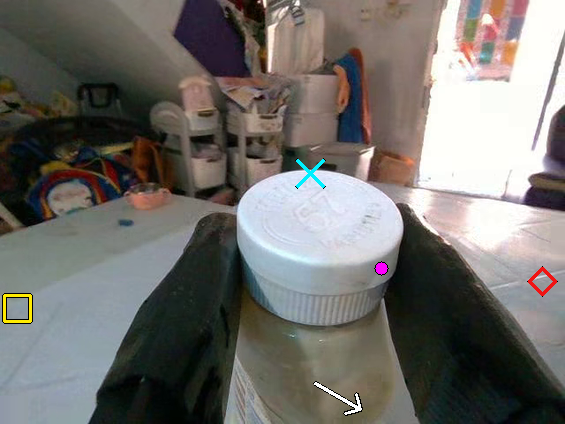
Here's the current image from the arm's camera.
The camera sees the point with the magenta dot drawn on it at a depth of 7.0 centimeters.
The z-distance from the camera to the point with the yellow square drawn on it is 28.0 centimeters.
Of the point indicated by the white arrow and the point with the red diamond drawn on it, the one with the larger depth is the point with the red diamond drawn on it.
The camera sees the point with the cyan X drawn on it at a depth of 10.2 centimeters.
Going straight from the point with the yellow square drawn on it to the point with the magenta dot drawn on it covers 31.8 centimeters.
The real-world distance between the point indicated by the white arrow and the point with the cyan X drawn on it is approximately 6.1 centimeters.
